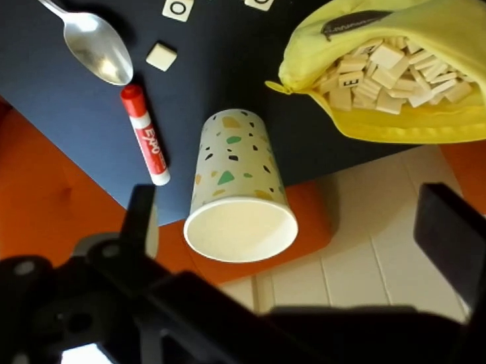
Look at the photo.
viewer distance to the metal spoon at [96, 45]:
37 cm.
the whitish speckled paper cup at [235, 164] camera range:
37 cm.
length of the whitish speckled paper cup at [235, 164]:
13 cm.
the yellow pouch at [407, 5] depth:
32 cm.
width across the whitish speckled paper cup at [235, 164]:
7 cm.
